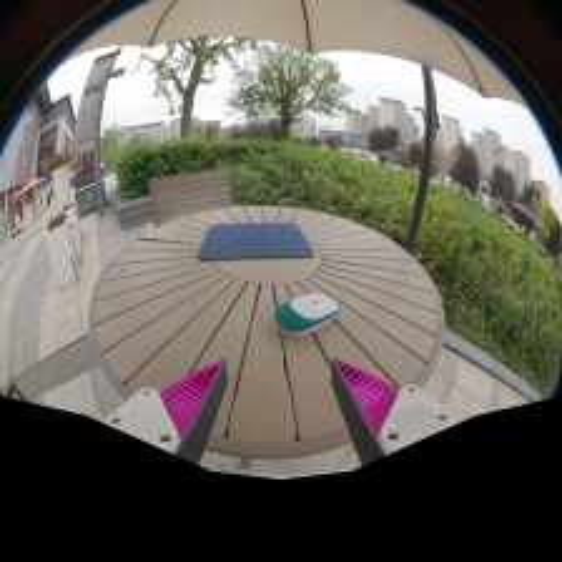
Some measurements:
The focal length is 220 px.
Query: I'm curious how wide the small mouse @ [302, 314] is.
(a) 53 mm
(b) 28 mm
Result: (a) 53 mm
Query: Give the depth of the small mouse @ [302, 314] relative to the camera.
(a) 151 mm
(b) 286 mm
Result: (b) 286 mm
